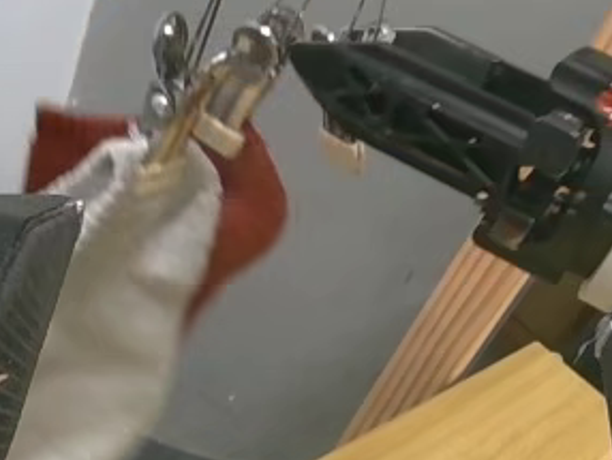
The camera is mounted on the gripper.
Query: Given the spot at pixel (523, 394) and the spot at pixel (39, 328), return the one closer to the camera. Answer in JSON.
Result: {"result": "spot at pixel (39, 328)"}
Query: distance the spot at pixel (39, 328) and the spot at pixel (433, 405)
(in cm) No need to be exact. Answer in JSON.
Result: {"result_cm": 44}
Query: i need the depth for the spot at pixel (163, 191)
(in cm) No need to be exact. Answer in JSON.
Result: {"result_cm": 23}
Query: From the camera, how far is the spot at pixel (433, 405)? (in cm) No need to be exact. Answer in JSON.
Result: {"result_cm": 51}
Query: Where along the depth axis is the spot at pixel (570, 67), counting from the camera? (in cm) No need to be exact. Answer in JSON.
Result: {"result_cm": 23}
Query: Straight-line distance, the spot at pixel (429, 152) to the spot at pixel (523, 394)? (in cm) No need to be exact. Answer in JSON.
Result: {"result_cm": 34}
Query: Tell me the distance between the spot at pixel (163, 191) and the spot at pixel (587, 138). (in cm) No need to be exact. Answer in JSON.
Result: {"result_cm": 11}
